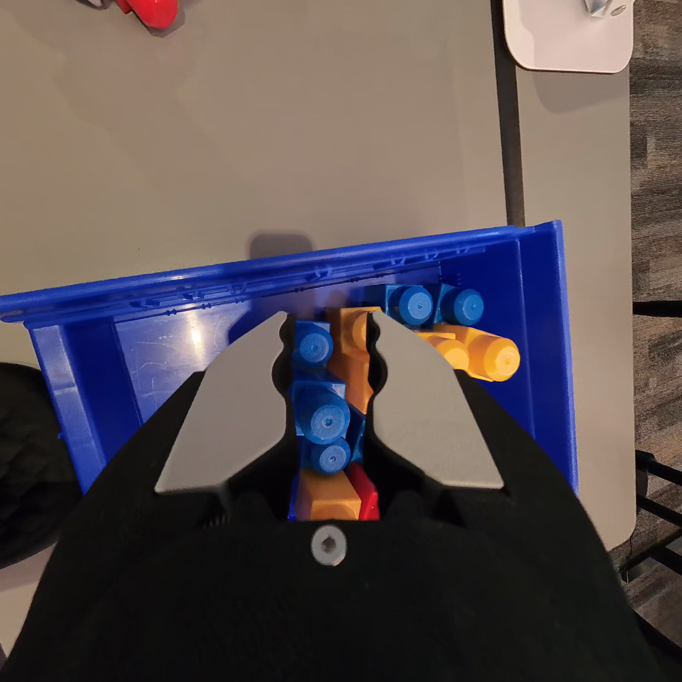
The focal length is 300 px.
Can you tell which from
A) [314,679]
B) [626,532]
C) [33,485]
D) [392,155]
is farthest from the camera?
[626,532]

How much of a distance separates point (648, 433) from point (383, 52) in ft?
7.171

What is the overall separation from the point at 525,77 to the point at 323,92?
0.202 metres

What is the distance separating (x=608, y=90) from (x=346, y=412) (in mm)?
435

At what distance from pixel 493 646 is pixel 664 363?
224.8cm

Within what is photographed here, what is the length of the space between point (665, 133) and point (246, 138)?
83.80 inches

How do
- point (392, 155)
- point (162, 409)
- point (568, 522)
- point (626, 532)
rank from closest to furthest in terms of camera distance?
point (568, 522) < point (162, 409) < point (392, 155) < point (626, 532)

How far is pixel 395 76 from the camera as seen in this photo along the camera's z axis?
0.796ft

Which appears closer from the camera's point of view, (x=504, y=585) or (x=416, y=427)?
(x=504, y=585)

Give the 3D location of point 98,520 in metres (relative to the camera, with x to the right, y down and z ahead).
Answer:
(-0.046, 0.033, 0.057)

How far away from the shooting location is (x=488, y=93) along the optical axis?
0.272 metres

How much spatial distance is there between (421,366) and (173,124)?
0.231m

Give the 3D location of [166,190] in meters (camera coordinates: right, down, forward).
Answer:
(-0.120, -0.103, 0.202)

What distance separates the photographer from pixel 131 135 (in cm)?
19.1

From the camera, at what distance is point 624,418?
0.389 m

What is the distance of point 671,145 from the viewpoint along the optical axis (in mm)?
1439

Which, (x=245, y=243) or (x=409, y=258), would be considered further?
(x=245, y=243)

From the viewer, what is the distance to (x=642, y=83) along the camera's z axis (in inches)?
52.54

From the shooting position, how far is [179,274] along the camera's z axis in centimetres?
12.1

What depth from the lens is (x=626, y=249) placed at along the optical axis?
0.355 meters

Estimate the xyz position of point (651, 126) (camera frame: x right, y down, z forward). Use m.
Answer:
(1.397, -0.971, 1.382)

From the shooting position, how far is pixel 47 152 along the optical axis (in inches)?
7.03

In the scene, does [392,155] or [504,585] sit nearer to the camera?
[504,585]
